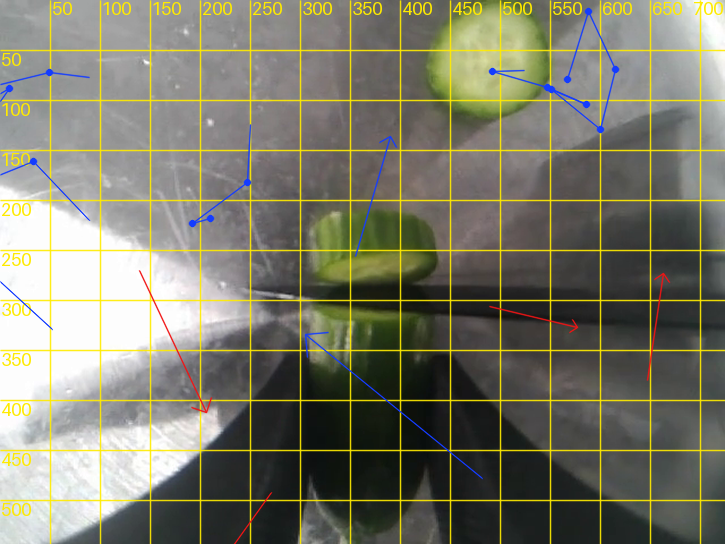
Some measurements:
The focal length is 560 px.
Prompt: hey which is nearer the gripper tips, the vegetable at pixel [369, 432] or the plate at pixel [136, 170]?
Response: The vegetable

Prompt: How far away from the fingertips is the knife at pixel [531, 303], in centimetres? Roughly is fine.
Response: Around 4 centimetres

